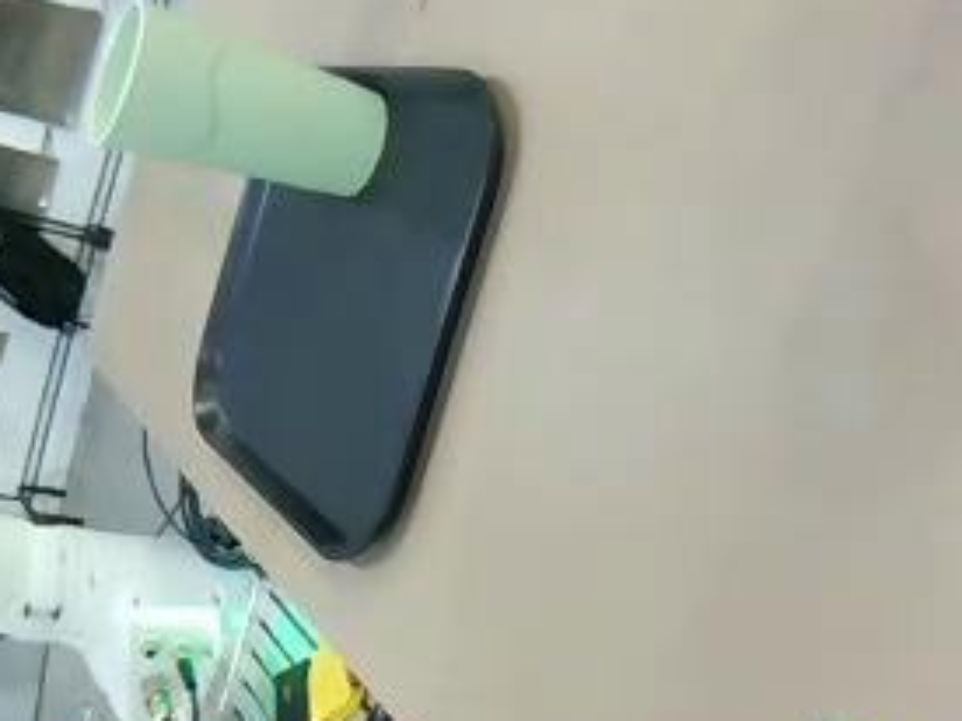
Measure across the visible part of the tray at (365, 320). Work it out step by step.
True span: about 26.4 cm
Opposite edges: (279, 511), (410, 68)
Apparent span = sqrt((410 - 279)^2 + (511 - 68)^2) = 462 px
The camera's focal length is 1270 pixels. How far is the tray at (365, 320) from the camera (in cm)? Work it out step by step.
Depth = focal length * true span / apparent span = 1270 * 26.4 / 462 = 72.6 cm
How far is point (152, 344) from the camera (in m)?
1.054
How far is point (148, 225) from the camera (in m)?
1.145
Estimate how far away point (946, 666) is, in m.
0.340
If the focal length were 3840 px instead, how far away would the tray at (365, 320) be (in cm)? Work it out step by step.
Depth = focal length * true span / apparent span = 3840 * 26.4 / 462 = 219.4 cm
